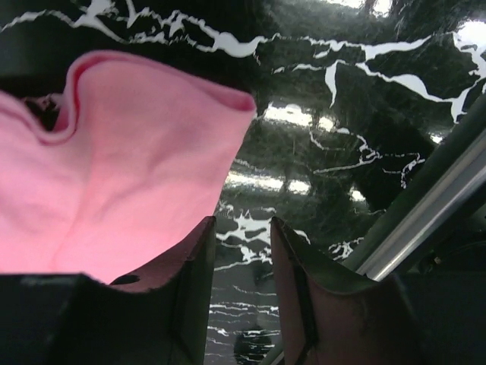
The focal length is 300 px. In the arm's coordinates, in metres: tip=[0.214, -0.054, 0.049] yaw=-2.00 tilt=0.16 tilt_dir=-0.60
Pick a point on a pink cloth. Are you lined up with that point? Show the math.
Pink cloth: at (102, 192)
Where the gripper would land: (241, 171)
Offset right in the picture ≈ -0.083 m
Offset up in the picture ≈ -0.005 m
Picture right, in the arm's axes = (cos(yaw), sin(yaw)) = (cos(-2.00), sin(-2.00)) = (-0.416, -0.909)
Picture up, in the arm's axes = (-sin(yaw), cos(yaw)) = (0.909, -0.416)
Move = offset right * picture right + offset up * picture up = -0.083 * (-0.416, -0.909) + (-0.005) * (0.909, -0.416) = (0.030, 0.078) m
Goal = tip + move = (0.214, -0.054) + (0.030, 0.078) = (0.244, 0.024) m
Length of the move = sqrt(0.030^2 + 0.078^2) = 0.084 m
Lined up (within 0.02 m)? 0.084 >= 0.02, so no
